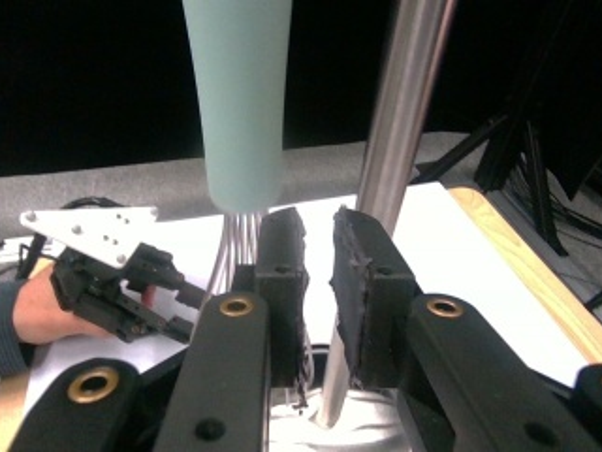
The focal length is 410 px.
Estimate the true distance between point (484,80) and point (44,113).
138.2 cm
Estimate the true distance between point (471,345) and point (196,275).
40.3 cm
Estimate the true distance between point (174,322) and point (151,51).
91.8 cm
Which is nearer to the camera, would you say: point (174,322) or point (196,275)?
Point (174,322)
